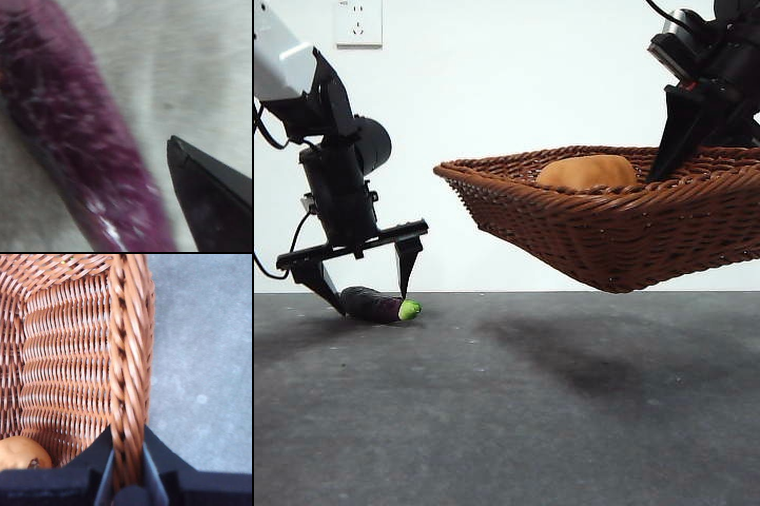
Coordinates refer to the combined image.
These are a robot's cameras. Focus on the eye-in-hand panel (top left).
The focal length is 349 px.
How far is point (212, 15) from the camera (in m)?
0.192
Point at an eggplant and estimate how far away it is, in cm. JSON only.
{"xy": [55, 116], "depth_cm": 13.0}
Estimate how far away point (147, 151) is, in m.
0.175
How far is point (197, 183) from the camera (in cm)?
10.7
